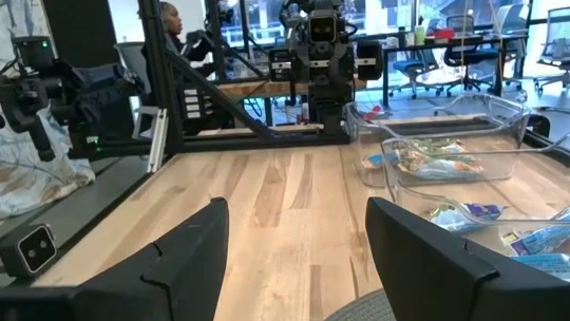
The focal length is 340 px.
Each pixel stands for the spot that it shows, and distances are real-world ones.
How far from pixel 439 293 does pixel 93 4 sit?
3643 millimetres

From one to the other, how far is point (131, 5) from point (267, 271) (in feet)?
11.347

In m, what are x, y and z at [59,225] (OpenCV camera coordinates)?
(-0.338, 0.097, 0.502)

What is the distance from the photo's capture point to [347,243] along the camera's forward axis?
415mm

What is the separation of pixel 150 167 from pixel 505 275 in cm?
71.6

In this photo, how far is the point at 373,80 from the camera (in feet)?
1.924

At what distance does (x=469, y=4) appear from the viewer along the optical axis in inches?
155.51

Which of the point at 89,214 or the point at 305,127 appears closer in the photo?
the point at 89,214

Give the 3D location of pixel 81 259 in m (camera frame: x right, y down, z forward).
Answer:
(-0.256, 0.124, 0.424)

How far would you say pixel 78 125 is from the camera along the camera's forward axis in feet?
2.580

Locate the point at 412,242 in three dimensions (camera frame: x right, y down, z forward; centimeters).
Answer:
(2.9, 1.9, 8.0)

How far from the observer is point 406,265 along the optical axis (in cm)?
8.3

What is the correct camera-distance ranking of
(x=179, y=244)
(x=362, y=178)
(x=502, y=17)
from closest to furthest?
1. (x=179, y=244)
2. (x=362, y=178)
3. (x=502, y=17)

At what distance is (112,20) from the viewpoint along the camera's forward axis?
3050 mm

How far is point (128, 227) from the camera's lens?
0.491 m

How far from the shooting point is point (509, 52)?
4.105 meters

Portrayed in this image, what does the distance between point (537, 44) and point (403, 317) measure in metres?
5.036

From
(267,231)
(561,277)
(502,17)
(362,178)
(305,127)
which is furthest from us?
(502,17)

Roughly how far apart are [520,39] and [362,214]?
15.268 feet

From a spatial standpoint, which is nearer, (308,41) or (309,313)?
(309,313)

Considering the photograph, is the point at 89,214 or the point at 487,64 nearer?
the point at 89,214

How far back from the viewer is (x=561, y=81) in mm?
3829

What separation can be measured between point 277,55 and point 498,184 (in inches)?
15.85
